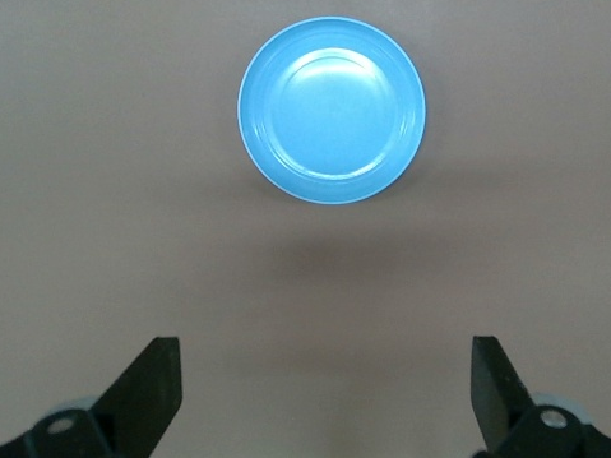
Does a 400 millimetres opening suffice to grasp the blue plate at x=331, y=97 across its width? Answer yes or no.
yes
i need the depth for the blue plate at x=331, y=97
(Unit: millimeters) Roughly is fine. Say it as you would aloud.
five hundred thirty-four millimetres
